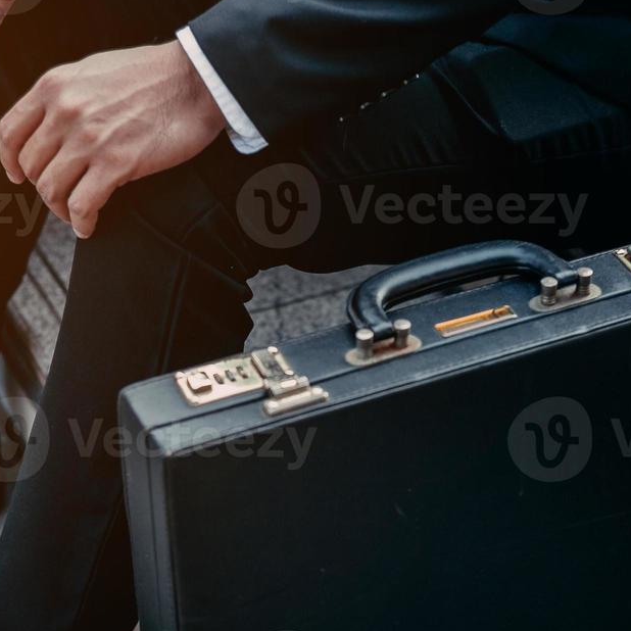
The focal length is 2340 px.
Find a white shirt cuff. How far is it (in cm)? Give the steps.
Location: (224, 98)
Opposite edges: (182, 31), (255, 152)
Size in the image = sqrt((255 - 182)^2 + (152 - 31)^2) = 141 px
True size: about 8.3 cm
Distance from the camera = focal length * true size / size in the image = 2340 * 8.3 / 141 = 137.7 cm
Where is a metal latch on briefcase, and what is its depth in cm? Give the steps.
Location: (250, 381)
Opposite edges: (174, 377), (327, 393)
Size in the image = sqrt((327 - 174)^2 + (393 - 377)^2) = 154 px
True size: about 8.5 cm
Distance from the camera = focal length * true size / size in the image = 2340 * 8.5 / 154 = 129.2 cm
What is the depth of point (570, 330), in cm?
133.0
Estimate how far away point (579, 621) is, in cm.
145.7
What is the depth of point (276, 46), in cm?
134.2
